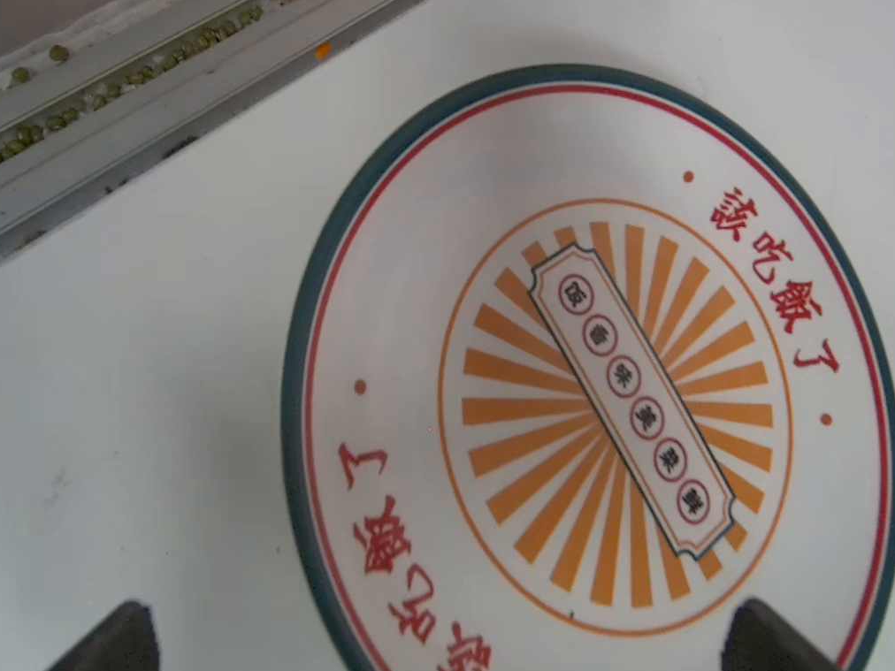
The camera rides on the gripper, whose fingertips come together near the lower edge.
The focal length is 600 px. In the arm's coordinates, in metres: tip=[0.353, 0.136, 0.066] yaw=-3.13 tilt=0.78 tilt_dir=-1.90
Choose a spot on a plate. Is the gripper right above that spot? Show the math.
Plate: pixel (591, 437)
Where the gripper would land: (375, 585)
Offset right in the picture ≈ 0.061 m
Offset up in the picture ≈ 0.029 m
Picture right, in the arm's axes = (cos(yaw), sin(yaw)) = (cos(-3.13), sin(-3.13)) = (-1.000, -0.012)
Picture up, in the arm's axes = (-sin(yaw), cos(yaw)) = (0.012, -1.000)
Move = offset right * picture right + offset up * picture up = 0.061 * (-1.000, -0.012) + 0.029 * (0.012, -1.000) = (-0.061, -0.030) m
Goal = tip + move = (0.353, 0.136) + (-0.061, -0.030) = (0.292, 0.106) m
Distance to move = sqrt((-0.061)^2 + (-0.030)^2) = 0.068 m
Lined up (within 0.02 m)? 0.068 >= 0.02, so no
